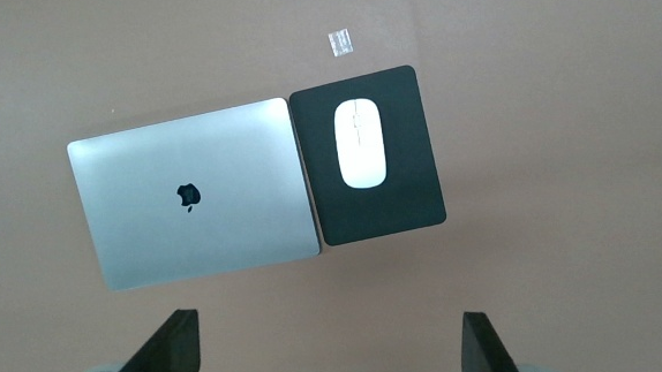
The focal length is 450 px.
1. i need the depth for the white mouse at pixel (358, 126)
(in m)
The white mouse at pixel (358, 126) sits about 0.566 metres away.
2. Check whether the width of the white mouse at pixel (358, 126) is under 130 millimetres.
Yes.
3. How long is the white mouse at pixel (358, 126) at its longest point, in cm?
Maybe 11.5 centimetres.
